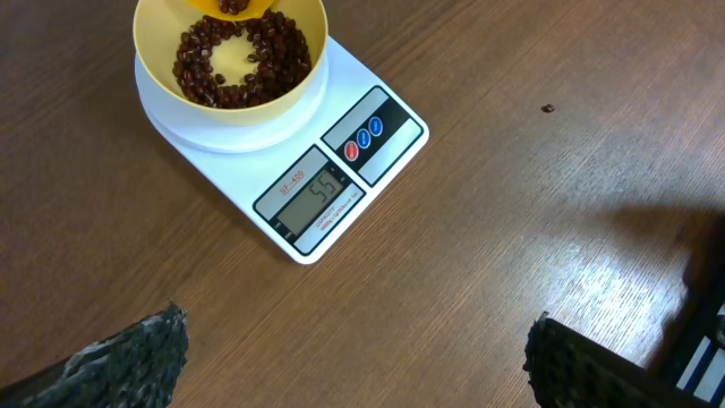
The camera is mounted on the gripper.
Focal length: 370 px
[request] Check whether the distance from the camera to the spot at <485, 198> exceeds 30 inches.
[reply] No
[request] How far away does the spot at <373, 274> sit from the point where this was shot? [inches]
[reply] 11.3 inches
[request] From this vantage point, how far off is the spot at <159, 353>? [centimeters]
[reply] 8.3 centimeters
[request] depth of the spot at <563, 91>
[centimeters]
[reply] 34.6 centimeters
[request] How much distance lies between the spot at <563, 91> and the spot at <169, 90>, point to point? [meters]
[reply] 0.333 meters
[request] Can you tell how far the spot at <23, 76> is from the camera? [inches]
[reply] 11.7 inches
